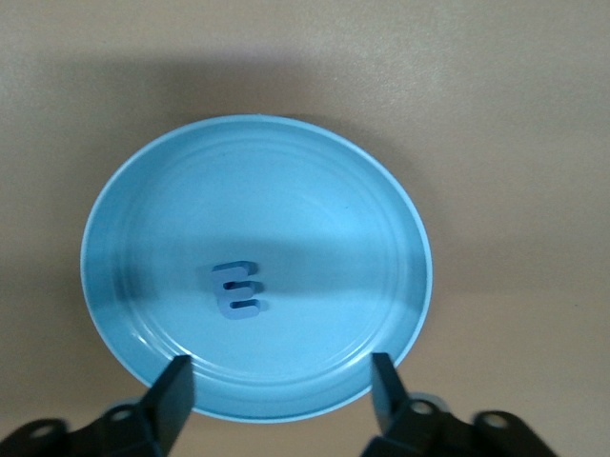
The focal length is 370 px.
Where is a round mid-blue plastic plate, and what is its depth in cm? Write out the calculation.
Position in the image: (274, 192)
Endpoints: (105, 187), (409, 348)
Size in pixels = sqrt((409 - 105)^2 + (348 - 187)^2) = 344 px
Physical size: about 19.2 cm
Distance from the camera = focal length * physical size / size in pixels = 370 * 19.2 / 344 = 20.7 cm
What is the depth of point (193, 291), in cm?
23.0
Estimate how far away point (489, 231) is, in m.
0.226
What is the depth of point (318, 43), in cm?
18.7
